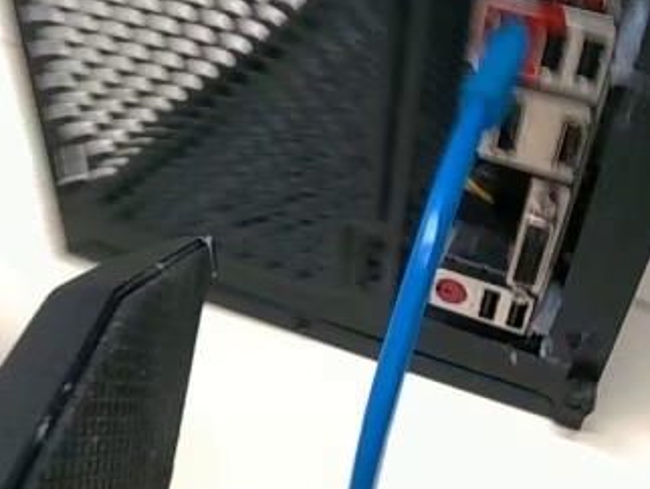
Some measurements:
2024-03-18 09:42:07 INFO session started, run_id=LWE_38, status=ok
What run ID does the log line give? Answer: The run ID in the log line is LWE_38.
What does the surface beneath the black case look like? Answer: It is a plain, pale, nearly white surface.
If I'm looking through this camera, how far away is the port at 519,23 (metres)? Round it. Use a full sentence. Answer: The picture puts the port at 519,23 at a depth of 0.17 m.
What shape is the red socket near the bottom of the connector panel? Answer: The red socket is round.
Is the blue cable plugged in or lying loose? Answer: Plugged in
